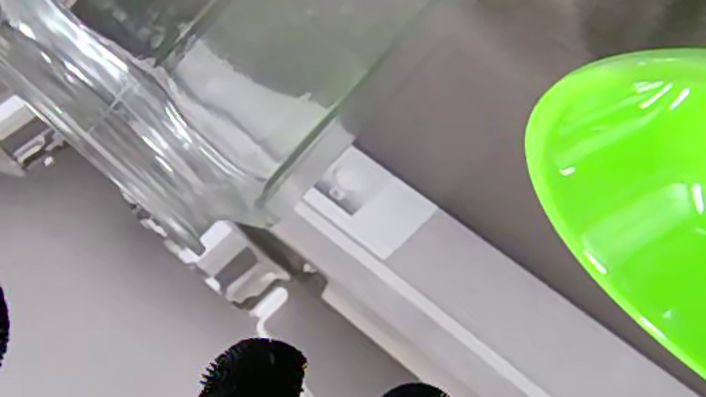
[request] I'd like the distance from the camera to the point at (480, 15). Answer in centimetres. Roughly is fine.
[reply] Roughly 29cm.
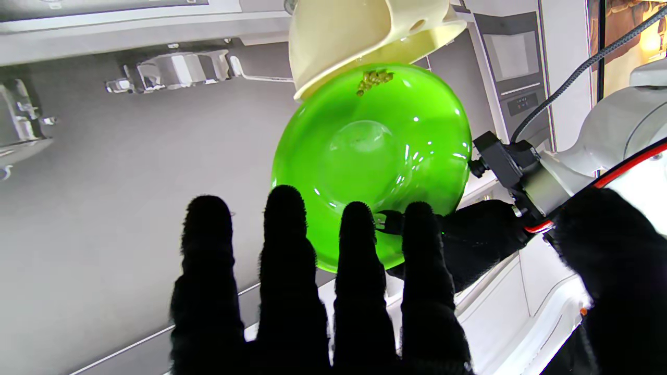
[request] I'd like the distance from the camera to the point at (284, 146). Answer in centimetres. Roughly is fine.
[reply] Roughly 21cm.
